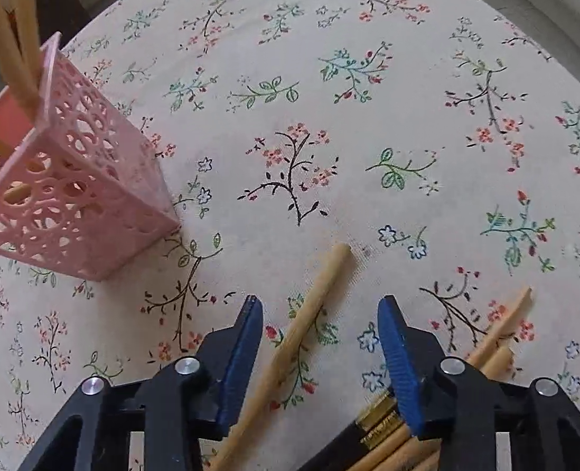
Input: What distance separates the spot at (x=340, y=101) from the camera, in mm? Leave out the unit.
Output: 169
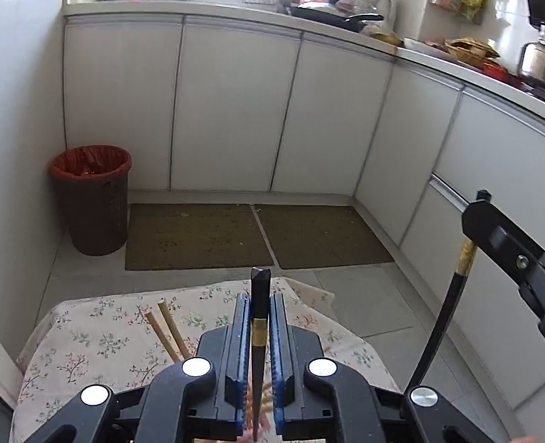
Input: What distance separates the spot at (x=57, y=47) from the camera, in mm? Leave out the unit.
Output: 747
